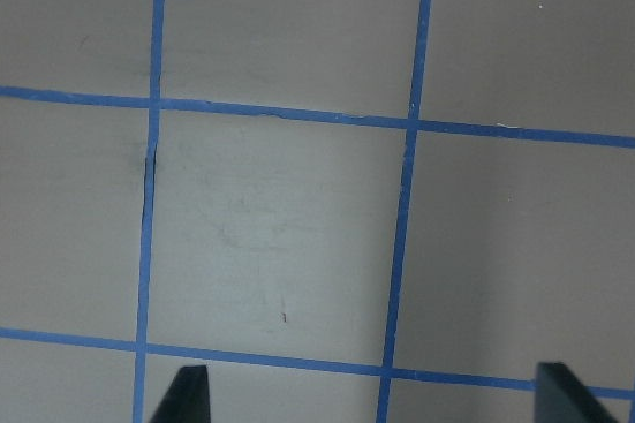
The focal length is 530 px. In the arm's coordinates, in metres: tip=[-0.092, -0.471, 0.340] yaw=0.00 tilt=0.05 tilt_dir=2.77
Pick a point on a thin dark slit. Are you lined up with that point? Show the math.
Thin dark slit: pixel (145, 170)
Where the gripper would land: (357, 213)
Offset right in the picture ~ -0.200 m
Offset up in the picture ~ 0.044 m
Picture right, in the arm's axes = (cos(yaw), sin(yaw)) = (cos(0.00), sin(0.00)) = (1.000, 0.000)
Picture up, in the arm's axes = (-sin(yaw), cos(yaw)) = (0.000, 1.000)
Move = offset right * picture right + offset up * picture up = -0.200 * (1.000, 0.000) + 0.044 * (0.000, 1.000) = (-0.200, 0.044) m
New position = tip + move = (-0.092, -0.471) + (-0.200, 0.044) = (-0.292, -0.427) m
Length of the move = sqrt((-0.200)**2 + 0.044**2) = 0.205 m
Lined up (within 0.02 m)? 0.205 >= 0.02, so no
